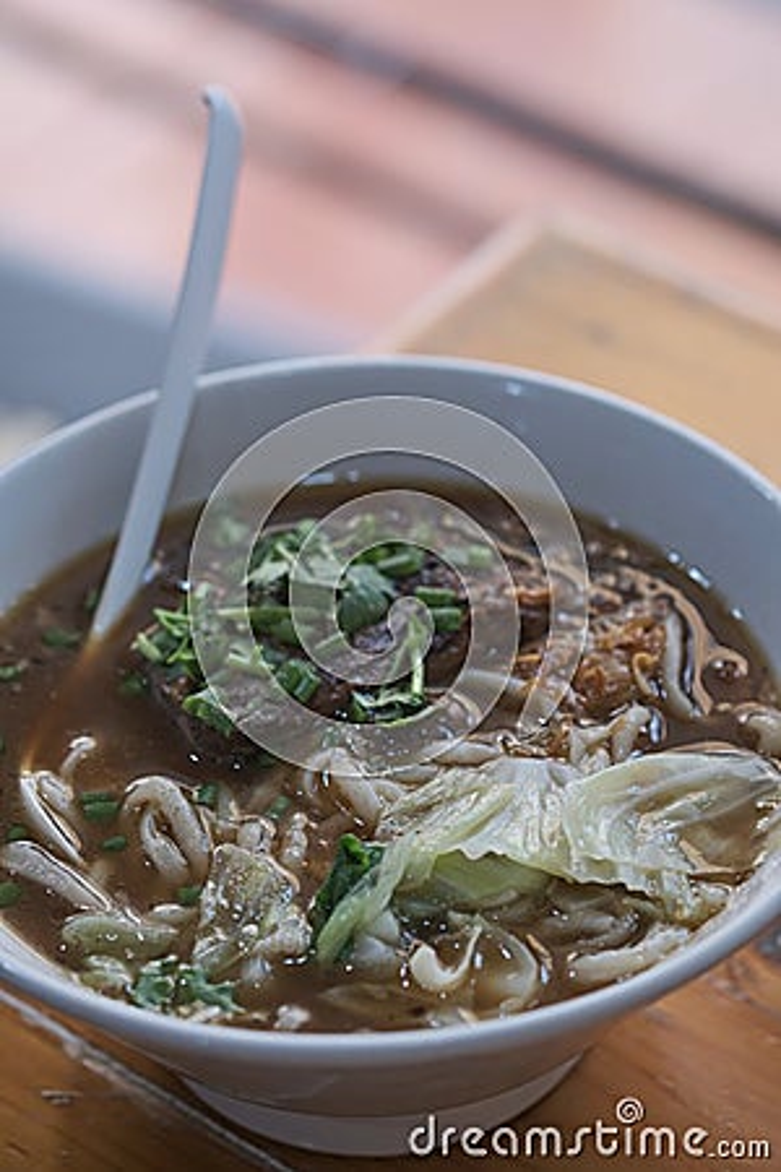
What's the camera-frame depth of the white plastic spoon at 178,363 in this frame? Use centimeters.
Looks like 68.1 cm.
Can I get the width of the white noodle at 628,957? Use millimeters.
5 mm
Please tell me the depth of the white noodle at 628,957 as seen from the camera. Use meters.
Close to 0.566 m.
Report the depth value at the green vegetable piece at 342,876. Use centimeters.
57.9 cm.
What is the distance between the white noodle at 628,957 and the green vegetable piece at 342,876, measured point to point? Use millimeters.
That's roughly 59 mm.
